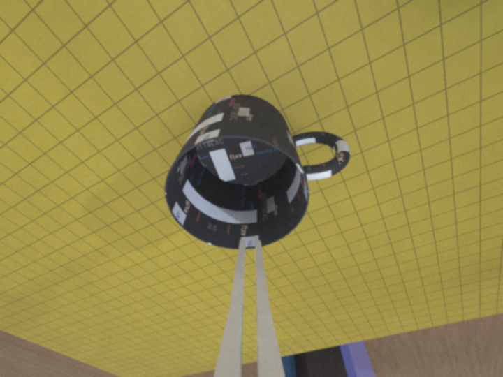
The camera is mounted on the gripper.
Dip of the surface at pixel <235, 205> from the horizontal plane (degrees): 89
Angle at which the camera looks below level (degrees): 54
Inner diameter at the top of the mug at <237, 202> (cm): 9
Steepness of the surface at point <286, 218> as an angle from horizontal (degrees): 89
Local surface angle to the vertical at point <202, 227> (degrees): 1
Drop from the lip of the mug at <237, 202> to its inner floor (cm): 8
